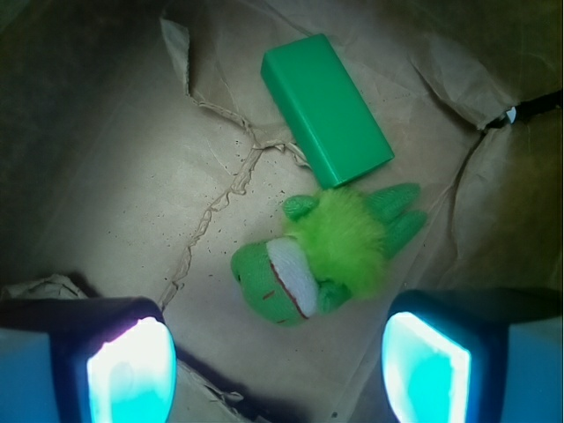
distance camera the green block at (326, 107)
Use centimeters.
11.0

What's the distance to the green animal at (330, 251) from the camera position, in centimeters?
10.5

distance camera the spot at (241, 308)
Use centimeters.
12.7

Find the distance between the spot at (77, 160) and the camera. Use centimeters.
12.2

From this vantage point, how far off is the spot at (254, 388), in centimeters?
12.5

Estimate depth: the spot at (28, 110). Use centimeters.
11.2

Can you tell how far the spot at (312, 48) is from the camera, in centimeters?
11.0

